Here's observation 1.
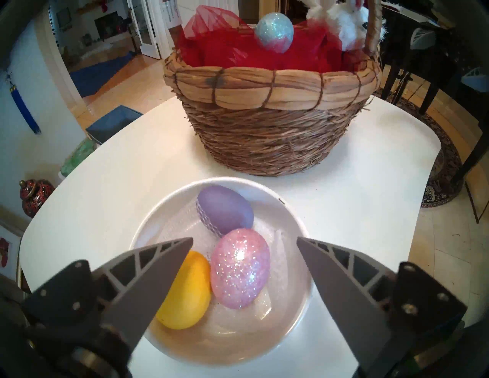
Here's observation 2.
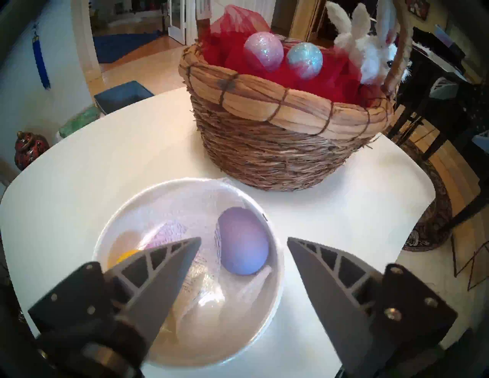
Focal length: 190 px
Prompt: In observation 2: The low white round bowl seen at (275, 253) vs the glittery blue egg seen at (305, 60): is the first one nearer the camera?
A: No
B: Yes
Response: B: Yes

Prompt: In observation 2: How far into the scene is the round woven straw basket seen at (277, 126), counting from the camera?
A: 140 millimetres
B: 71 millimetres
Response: A: 140 millimetres

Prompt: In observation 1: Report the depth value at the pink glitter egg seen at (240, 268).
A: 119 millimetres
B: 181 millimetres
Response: A: 119 millimetres

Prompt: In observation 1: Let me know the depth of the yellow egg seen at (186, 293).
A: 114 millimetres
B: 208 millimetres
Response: A: 114 millimetres

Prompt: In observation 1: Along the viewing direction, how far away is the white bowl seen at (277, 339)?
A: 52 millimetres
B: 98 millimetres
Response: B: 98 millimetres

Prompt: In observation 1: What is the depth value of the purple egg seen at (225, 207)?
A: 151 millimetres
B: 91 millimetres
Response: A: 151 millimetres

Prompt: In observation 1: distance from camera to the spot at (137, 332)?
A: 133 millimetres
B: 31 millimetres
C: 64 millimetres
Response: C: 64 millimetres

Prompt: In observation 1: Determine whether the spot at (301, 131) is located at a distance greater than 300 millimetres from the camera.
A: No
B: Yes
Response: A: No

